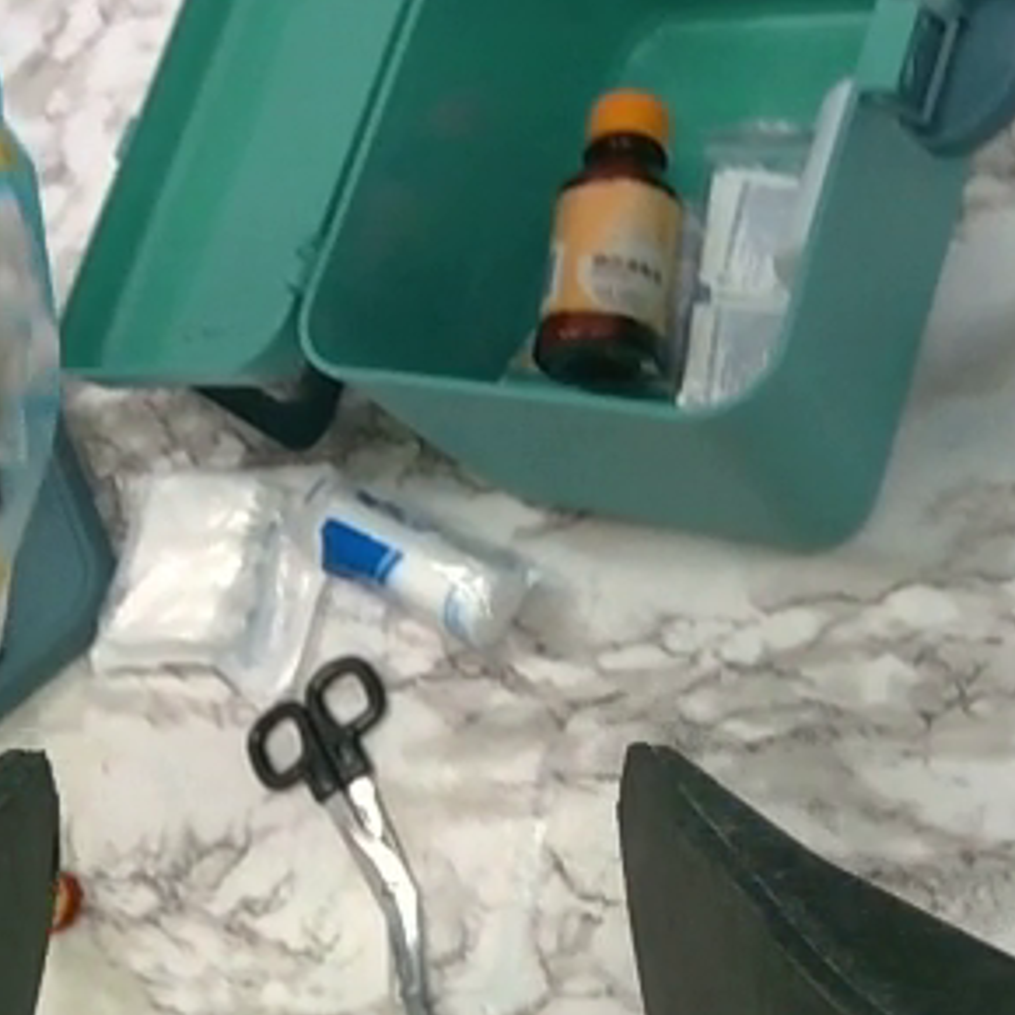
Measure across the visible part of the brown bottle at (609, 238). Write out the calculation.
Actual size ≈ 4.1 cm
Edge pixels: (556, 230), (677, 250)
Size in the image = √((677 - 556)² + (250 - 230)²) = 123 px
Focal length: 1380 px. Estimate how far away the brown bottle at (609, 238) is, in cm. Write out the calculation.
Distance from the camera = focal length · actual size / size in the image = 1380 · 4.1 / 123 = 46.0 cm
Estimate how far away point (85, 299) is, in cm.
55.7
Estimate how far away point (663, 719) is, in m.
0.462
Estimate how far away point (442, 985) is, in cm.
47.5
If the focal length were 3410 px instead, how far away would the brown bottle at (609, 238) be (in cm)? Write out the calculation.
Distance from the camera = focal length · actual size / size in the image = 3410 · 4.1 / 123 = 113.7 cm
